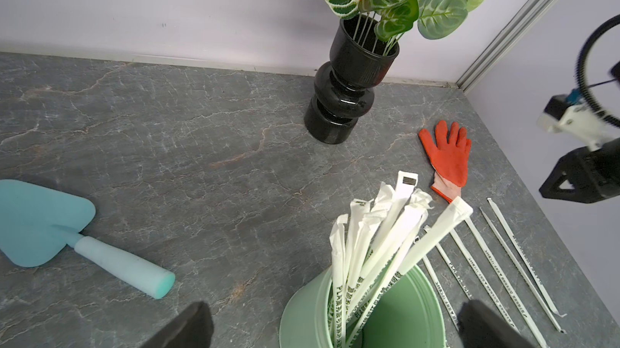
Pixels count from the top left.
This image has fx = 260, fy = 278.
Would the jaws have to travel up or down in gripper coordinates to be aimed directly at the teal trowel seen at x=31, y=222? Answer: down
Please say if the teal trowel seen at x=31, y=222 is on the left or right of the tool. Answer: left
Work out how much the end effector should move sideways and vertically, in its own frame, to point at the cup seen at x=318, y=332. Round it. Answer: left 0.01 m and down 0.10 m
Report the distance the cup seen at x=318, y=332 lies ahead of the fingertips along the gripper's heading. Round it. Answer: 0.06 m
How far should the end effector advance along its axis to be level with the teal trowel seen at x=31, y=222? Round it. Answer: 0.15 m
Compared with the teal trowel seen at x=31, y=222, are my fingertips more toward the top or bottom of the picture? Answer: bottom
